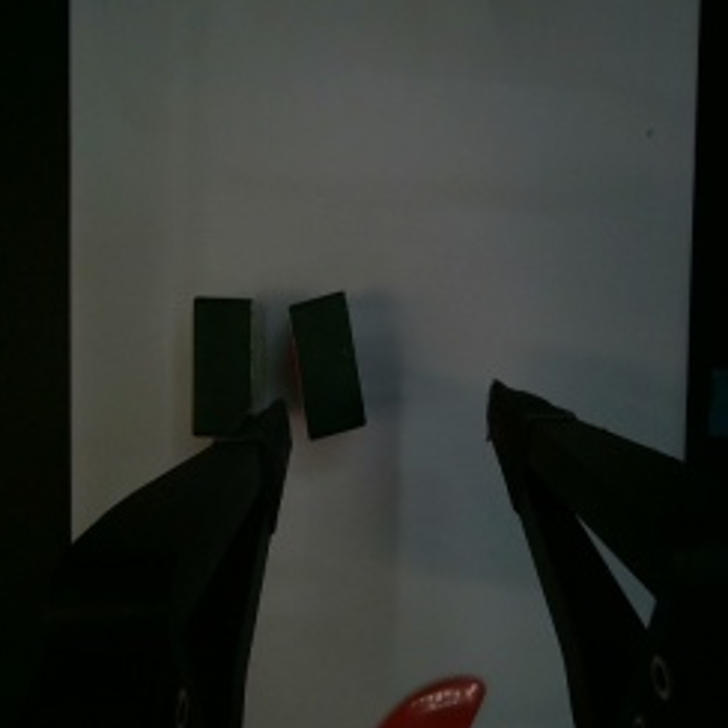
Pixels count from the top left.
Let me know how far beyond the surface at (275, 446) the surface at (132, 377) sits along the viewing direction.
A) 6.4cm
B) 50.3cm
C) 25.3cm
D) 12.7cm
A) 6.4cm

Where along the depth axis is the surface at (108, 320), counting from the camera?
A) 35.9cm
B) 19.2cm
B) 19.2cm

need distance the surface at (625, 210) to the surface at (108, 320)
A) 22.9cm
B) 50.3cm
C) 10.4cm
A) 22.9cm

Measure the straight-line distance from the surface at (275, 446) to the surface at (443, 159).
A) 2.7cm
B) 12.6cm
C) 27.2cm
D) 5.8cm
B) 12.6cm

What's the straight distance from the surface at (132, 377) over to the surface at (4, 341)?
A) 5.1cm
B) 10.9cm
A) 5.1cm

How far into the scene is the surface at (356, 708), counting from the camera?
A) 14.1cm
B) 20.6cm
B) 20.6cm

camera to the surface at (4, 341) distance pls
A) 18.9cm
B) 30.1cm
A) 18.9cm

